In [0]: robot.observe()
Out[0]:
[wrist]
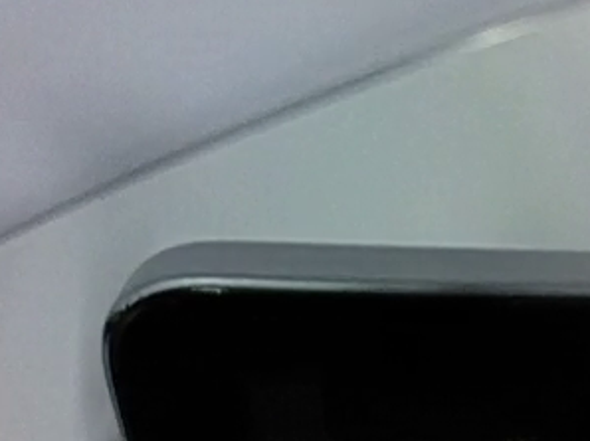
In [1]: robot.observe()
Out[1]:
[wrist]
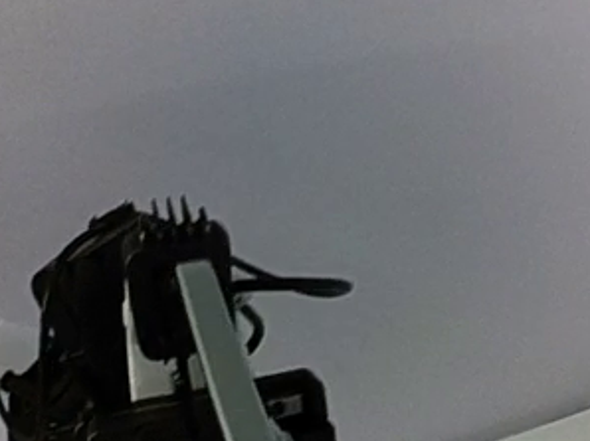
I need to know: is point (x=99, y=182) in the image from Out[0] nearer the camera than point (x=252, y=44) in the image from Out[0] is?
no
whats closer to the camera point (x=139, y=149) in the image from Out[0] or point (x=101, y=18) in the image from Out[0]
point (x=101, y=18) in the image from Out[0]
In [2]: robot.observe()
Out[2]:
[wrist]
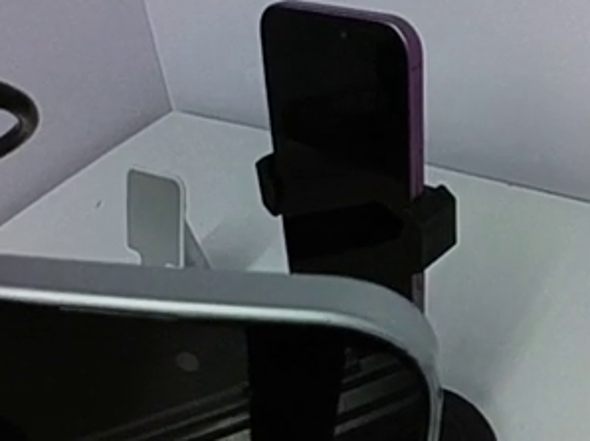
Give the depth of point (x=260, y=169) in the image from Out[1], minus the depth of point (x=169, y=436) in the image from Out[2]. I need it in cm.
58.0 centimetres
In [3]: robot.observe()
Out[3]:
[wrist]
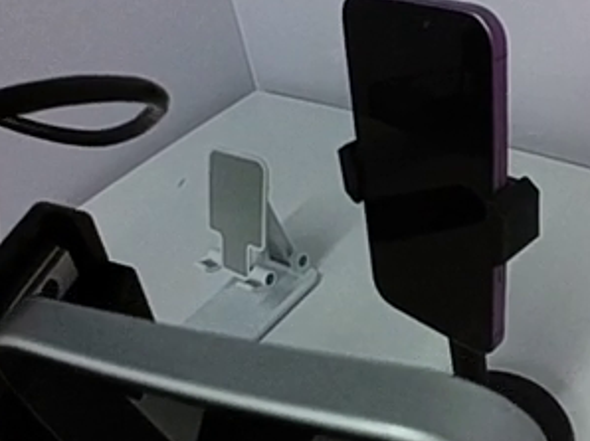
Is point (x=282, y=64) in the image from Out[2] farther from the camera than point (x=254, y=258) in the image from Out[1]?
no
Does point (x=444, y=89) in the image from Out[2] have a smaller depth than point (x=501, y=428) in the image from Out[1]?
yes
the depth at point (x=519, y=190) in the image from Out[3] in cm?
23.1 centimetres
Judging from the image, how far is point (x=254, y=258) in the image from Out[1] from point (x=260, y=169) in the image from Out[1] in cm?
9.2 centimetres
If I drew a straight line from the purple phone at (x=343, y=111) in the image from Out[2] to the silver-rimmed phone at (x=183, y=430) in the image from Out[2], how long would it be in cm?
17.1 centimetres
